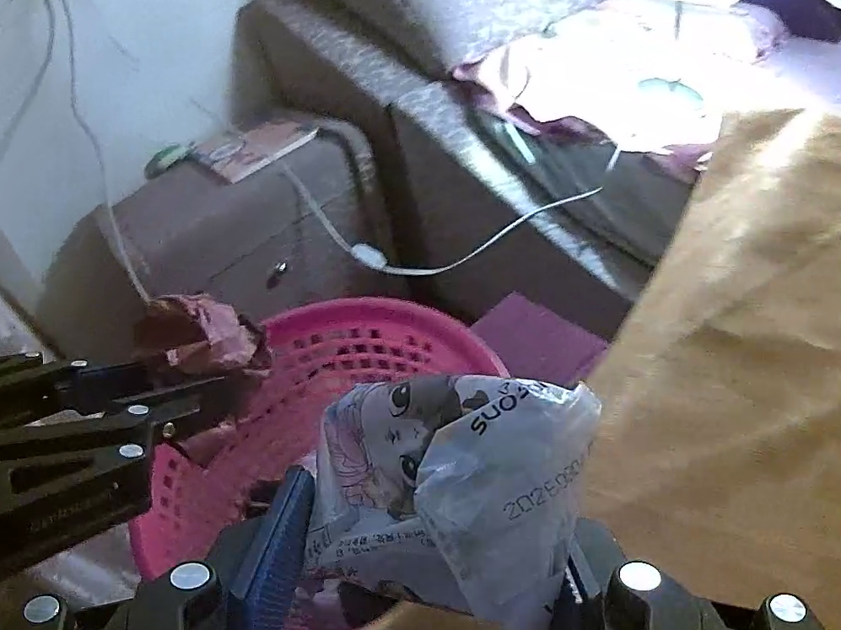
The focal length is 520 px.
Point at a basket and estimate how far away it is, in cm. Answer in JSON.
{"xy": [326, 347], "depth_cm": 32.2}
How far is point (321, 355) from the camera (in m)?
0.325
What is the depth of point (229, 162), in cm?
84.0
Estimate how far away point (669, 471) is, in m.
0.138
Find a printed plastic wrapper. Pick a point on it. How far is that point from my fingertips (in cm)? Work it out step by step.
Where the fingertips would meet: at (418, 496), depth ≈ 12.9 cm
Printed plastic wrapper: at (449, 484), depth ≈ 8.4 cm
Ahead = object depth - fingertip depth = 8.4 - 12.9 = -4.5 cm
Right of the fingertips ≈ 0.5 cm
Down from the fingertips ≈ -1.5 cm
Total distance = √(ahead² + right² + down²) = √((-4.5)² + 0.5² + (-1.5)²) = 4.8 cm
